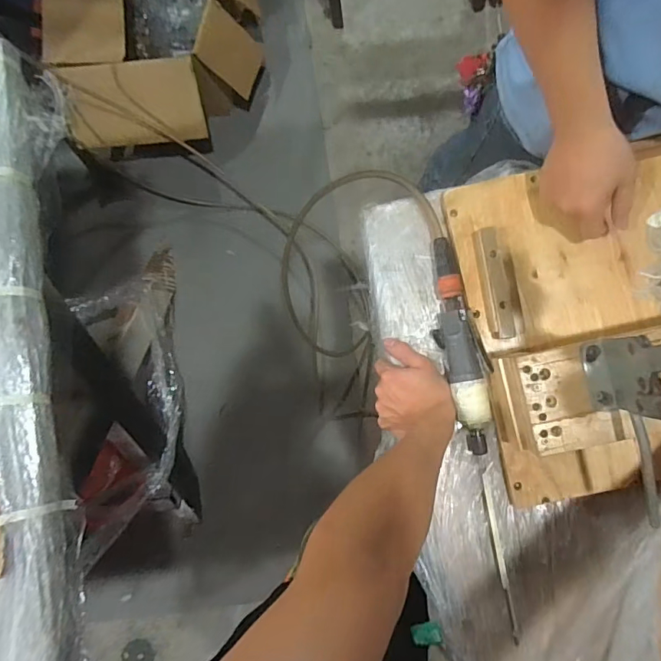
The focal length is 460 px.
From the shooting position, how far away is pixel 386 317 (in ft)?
1.912

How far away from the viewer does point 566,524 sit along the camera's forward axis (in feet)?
1.739

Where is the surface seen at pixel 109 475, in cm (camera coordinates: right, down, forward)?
(-49.4, 32.8, 110.8)

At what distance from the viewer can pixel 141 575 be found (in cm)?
140.8

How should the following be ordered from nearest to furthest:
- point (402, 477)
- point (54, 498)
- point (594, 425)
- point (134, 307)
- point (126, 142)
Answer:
point (402, 477)
point (594, 425)
point (54, 498)
point (134, 307)
point (126, 142)

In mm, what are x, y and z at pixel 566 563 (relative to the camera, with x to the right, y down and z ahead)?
(279, 274, 524)

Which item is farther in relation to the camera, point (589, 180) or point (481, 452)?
point (481, 452)

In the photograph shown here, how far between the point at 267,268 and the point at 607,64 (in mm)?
1106

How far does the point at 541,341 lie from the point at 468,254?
13.7 cm

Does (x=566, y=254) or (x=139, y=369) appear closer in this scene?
(x=566, y=254)

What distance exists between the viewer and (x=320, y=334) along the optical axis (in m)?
1.336

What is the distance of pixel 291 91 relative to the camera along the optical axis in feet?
4.485

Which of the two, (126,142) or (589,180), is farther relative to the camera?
(126,142)

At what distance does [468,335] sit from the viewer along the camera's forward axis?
53.0 centimetres

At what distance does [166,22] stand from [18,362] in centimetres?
107.4

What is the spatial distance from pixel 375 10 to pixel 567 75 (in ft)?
3.878

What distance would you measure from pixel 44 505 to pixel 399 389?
18.72 inches

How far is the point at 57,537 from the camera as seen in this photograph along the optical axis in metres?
0.639

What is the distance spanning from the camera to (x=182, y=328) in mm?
1411

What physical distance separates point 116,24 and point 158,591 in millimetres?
1545

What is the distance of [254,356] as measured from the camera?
4.746 ft

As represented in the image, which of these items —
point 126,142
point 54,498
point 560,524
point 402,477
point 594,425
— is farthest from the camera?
point 126,142

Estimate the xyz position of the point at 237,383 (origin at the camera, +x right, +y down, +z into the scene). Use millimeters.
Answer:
(-276, 161, 1445)
